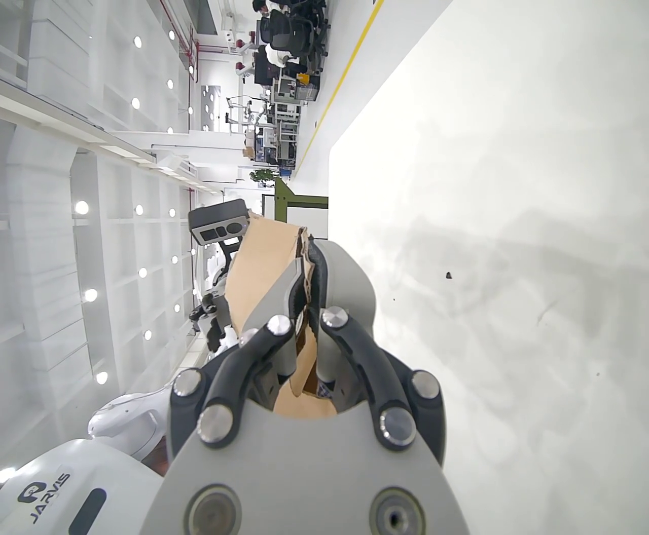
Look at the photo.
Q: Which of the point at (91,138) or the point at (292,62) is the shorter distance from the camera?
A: The point at (292,62).
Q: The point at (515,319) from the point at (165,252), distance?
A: 255.9 in.
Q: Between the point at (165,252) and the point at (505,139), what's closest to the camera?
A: The point at (505,139).
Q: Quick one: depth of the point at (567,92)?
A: 5.1 in.
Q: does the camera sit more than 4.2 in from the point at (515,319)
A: Yes.
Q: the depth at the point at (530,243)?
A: 6.3 in.
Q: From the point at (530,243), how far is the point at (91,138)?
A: 206.8 in.
